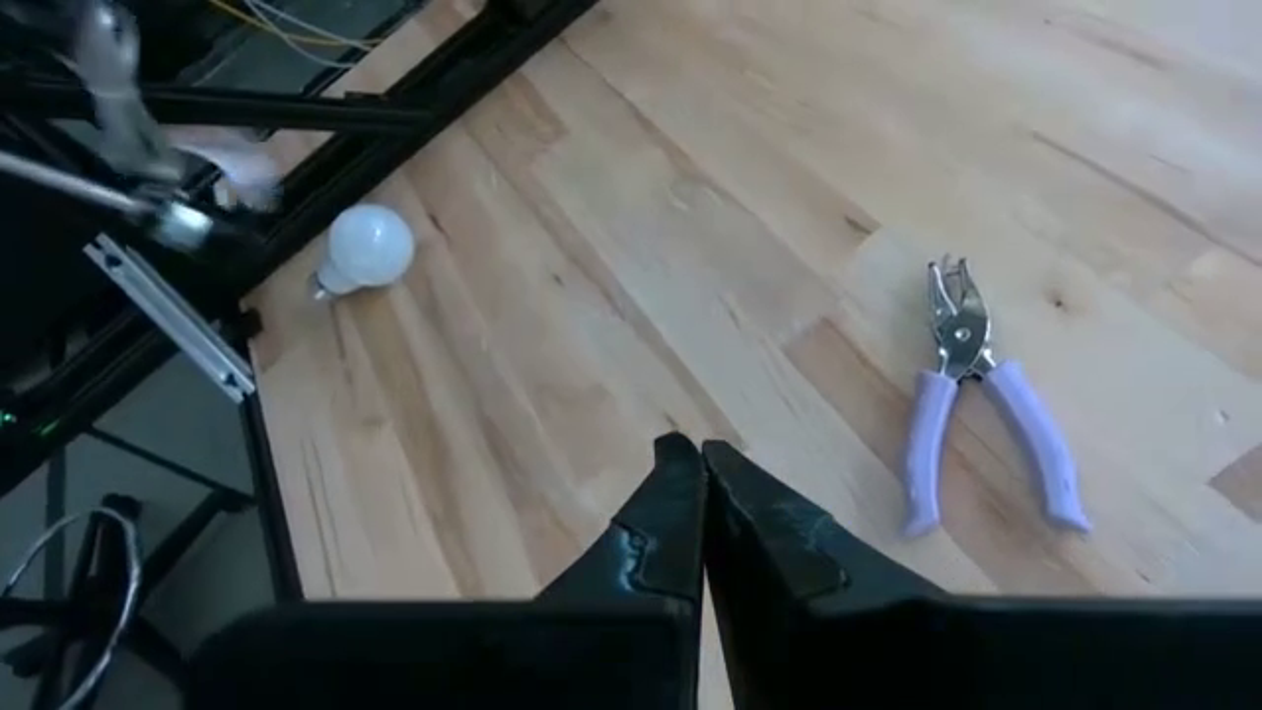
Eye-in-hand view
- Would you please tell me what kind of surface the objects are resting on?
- They are resting on a light wooden tabletop.
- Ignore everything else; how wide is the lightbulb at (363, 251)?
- I'd put it at 63 millimeters.
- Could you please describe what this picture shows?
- A black gripper points out over a wooden tabletop holding a white lightbulb and a plier-like hand tool with light purple handles, with a black frame and some cables off to the left.
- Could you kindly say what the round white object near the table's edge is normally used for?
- Providing light.
